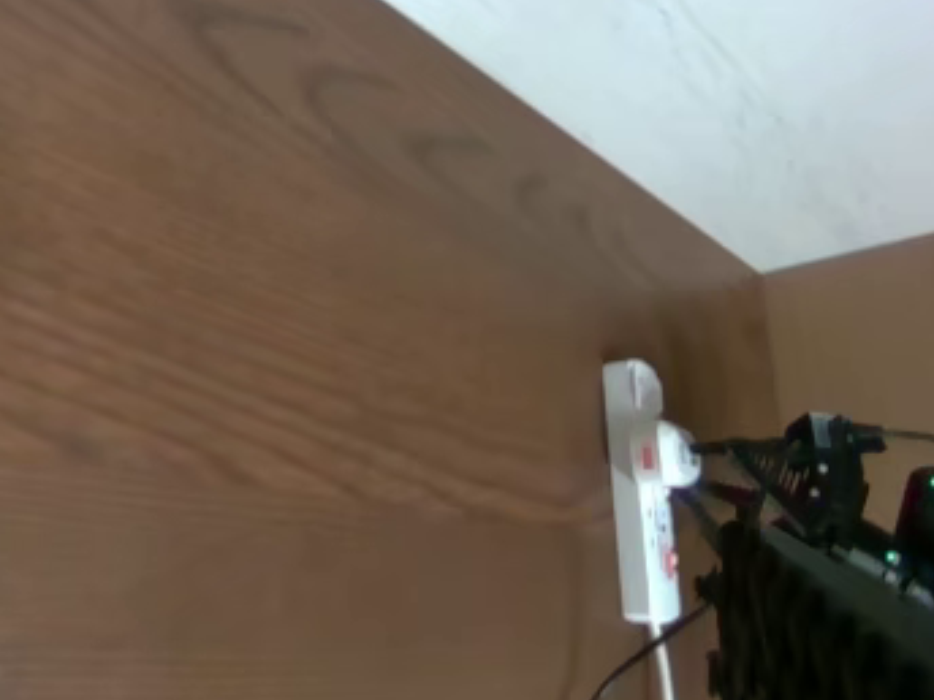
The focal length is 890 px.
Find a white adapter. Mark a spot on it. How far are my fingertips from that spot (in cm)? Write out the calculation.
Where the fingertips would meet: at (329, 571), depth ≈ 9.5 cm
White adapter: at (652, 462), depth ≈ 70.1 cm
Ahead = object depth − fingertip depth = 70.1 − 9.5 = 60.6 cm
Right of the fingertips ≈ 25.2 cm
Down from the fingertips ≈ 12.9 cm
Straight-line distance = √(ahead² + right² + down²) = √(60.6² + 25.2² + 12.9²) = 66.9 cm
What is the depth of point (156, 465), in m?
0.413
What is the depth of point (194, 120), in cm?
48.2
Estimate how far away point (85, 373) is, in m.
0.396
